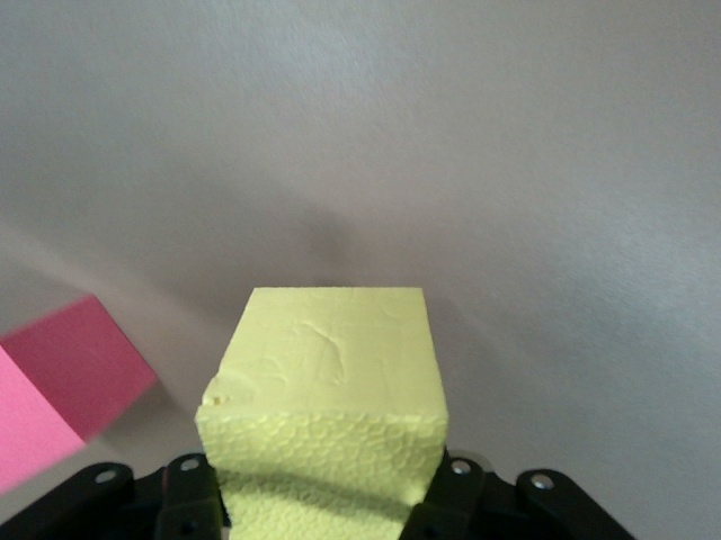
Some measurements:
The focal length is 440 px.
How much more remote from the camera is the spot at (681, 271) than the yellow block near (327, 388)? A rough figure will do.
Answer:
around 10 centimeters
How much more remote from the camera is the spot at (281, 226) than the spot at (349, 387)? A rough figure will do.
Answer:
around 11 centimeters
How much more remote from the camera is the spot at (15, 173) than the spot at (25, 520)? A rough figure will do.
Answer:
around 13 centimeters
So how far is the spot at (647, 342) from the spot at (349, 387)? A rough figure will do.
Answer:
around 18 centimeters
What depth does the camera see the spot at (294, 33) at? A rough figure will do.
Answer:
around 19 centimeters
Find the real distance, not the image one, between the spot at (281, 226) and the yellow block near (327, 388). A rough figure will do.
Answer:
around 13 centimeters
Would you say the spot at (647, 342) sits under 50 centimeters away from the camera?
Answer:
yep
